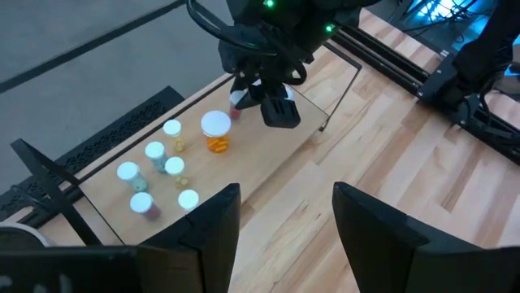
After a horizontal flip of this photo, the gripper would be on which side of the white round cap near (215, 122): left or right? Left.
Placing a thin print of this photo face up on a lightbox and looking down, which side would the yellow bottle near (172, 127) appear on: right or left? Left.
